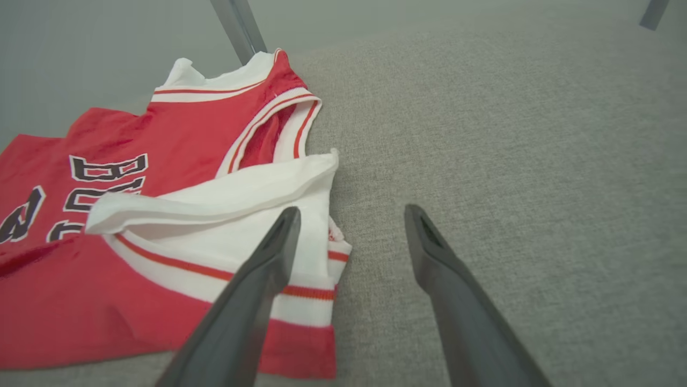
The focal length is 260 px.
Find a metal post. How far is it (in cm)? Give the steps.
Location: (235, 27)
Endpoints: (226, 33), (254, 19)
Size in pixels = √((254 - 226)² + (33 - 19)²) = 31 px
Real size ≈ 7.3 cm
Depth = focal length · real size / size in pixels = 260 · 7.3 / 31 = 61.2 cm
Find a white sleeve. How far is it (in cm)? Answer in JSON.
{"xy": [225, 187], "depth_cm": 14.9}
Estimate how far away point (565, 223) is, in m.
0.118
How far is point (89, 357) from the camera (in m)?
0.122
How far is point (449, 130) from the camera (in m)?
0.168
